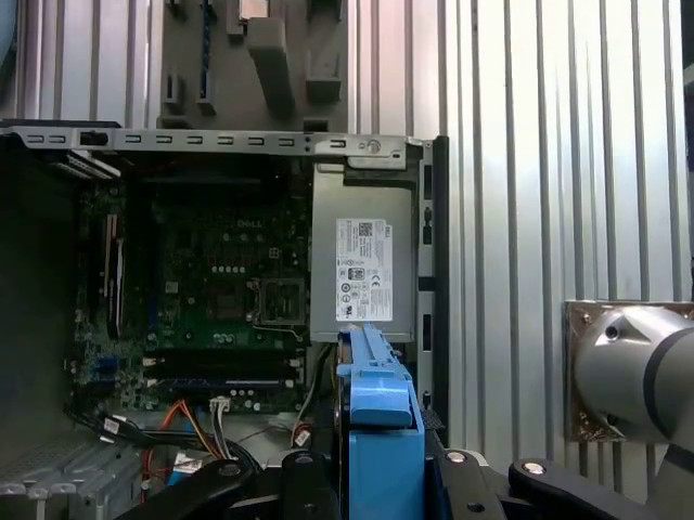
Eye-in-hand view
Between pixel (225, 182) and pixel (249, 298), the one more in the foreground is pixel (225, 182).
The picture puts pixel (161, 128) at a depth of 0.440 m.
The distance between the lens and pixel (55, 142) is 0.304 m.
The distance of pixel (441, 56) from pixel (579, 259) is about 0.289 m.
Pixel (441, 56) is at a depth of 0.507 m.
